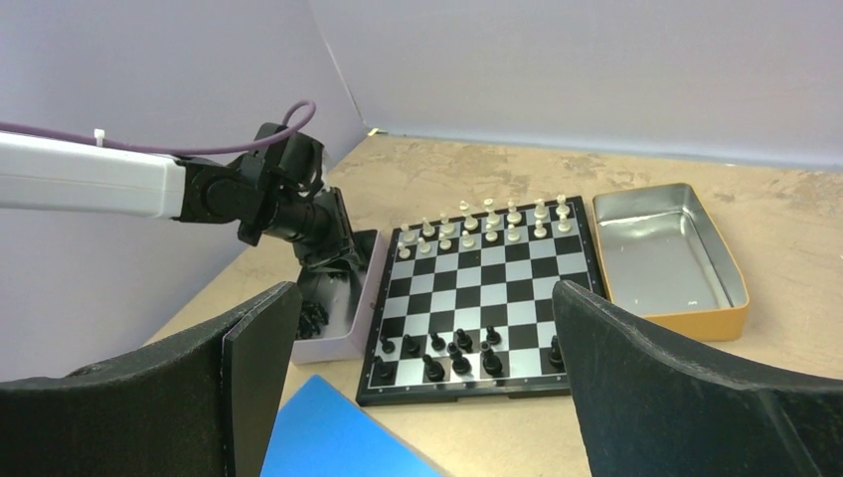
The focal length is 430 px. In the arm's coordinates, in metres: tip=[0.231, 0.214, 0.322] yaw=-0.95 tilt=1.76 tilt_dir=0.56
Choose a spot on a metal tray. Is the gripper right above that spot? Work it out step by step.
Metal tray: pixel (671, 273)
Going straight down, the gripper lands: below the picture
Gap right in the picture: about 0.186 m
Gap up in the picture: about 0.243 m
Picture right, in the arm's axes = (cos(yaw), sin(yaw)) = (cos(-0.95), sin(-0.95)) = (0.582, -0.813)
Picture up, in the arm's axes = (-sin(yaw), cos(yaw)) = (0.813, 0.582)
Move = gap right * picture right + gap up * picture up = 0.186 * (0.582, -0.813) + 0.243 * (0.813, 0.582) = (0.306, -0.010) m
New position = tip + move = (0.231, 0.214) + (0.306, -0.010) = (0.537, 0.204) m
Distance to move = sqrt(0.306^2 + (-0.010)^2) = 0.306 m
Lined up (within 0.02 m)? 0.306 >= 0.02, so no
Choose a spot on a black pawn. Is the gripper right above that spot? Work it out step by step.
Black pawn: pixel (434, 370)
Going straight down, the gripper lands: below the picture
Gap right in the picture: about -0.086 m
Gap up in the picture: about 0.163 m
Picture right, in the arm's axes = (cos(yaw), sin(yaw)) = (cos(-0.95), sin(-0.95)) = (0.582, -0.813)
Picture up, in the arm's axes = (-sin(yaw), cos(yaw)) = (0.813, 0.582)
Move = gap right * picture right + gap up * picture up = -0.086 * (0.582, -0.813) + 0.163 * (0.813, 0.582) = (0.082, 0.165) m
New position = tip + move = (0.231, 0.214) + (0.082, 0.165) = (0.313, 0.379) m
Distance to move = sqrt(0.082^2 + 0.165^2) = 0.184 m
Lined up (within 0.02 m)? 0.184 >= 0.02, so no
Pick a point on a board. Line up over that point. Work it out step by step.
Board: pixel (478, 287)
Going straight down, the gripper lands: below the picture
Gap right in the picture: about -0.029 m
Gap up in the picture: about 0.270 m
Picture right, in the arm's axes = (cos(yaw), sin(yaw)) = (cos(-0.95), sin(-0.95)) = (0.582, -0.813)
Picture up, in the arm's axes = (-sin(yaw), cos(yaw)) = (0.813, 0.582)
Move = gap right * picture right + gap up * picture up = -0.029 * (0.582, -0.813) + 0.270 * (0.813, 0.582) = (0.203, 0.181) m
New position = tip + move = (0.231, 0.214) + (0.203, 0.181) = (0.434, 0.395) m
Distance to move = sqrt(0.203^2 + 0.181^2) = 0.272 m
Already lined up (within 0.02 m)? 0.272 >= 0.02, so no
